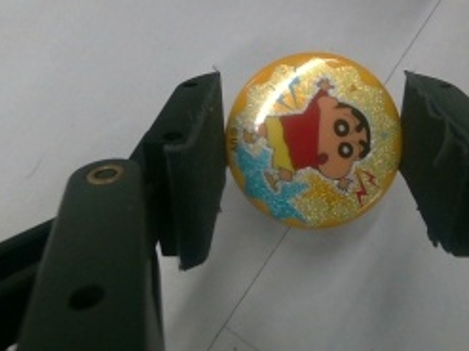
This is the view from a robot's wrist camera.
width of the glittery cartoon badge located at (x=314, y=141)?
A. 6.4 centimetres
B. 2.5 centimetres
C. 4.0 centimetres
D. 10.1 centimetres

C

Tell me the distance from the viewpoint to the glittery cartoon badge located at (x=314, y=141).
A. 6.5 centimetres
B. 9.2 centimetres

B

